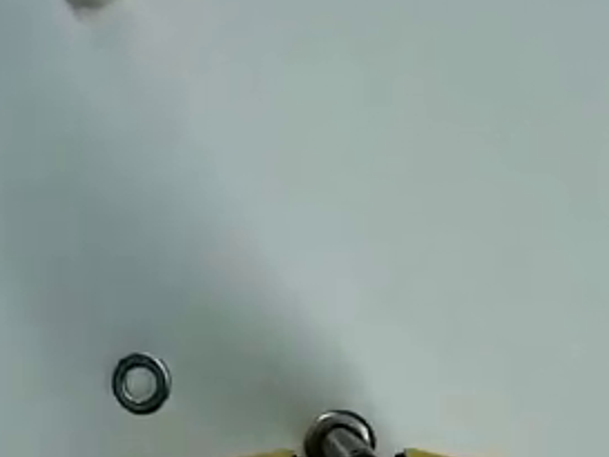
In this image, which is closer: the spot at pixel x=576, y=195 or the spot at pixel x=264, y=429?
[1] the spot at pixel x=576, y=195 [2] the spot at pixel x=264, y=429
2
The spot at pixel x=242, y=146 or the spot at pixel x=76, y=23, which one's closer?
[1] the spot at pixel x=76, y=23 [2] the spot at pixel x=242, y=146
2
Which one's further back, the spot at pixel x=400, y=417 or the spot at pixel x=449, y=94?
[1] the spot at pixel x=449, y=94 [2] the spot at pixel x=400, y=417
1
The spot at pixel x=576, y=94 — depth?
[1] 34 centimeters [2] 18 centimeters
2
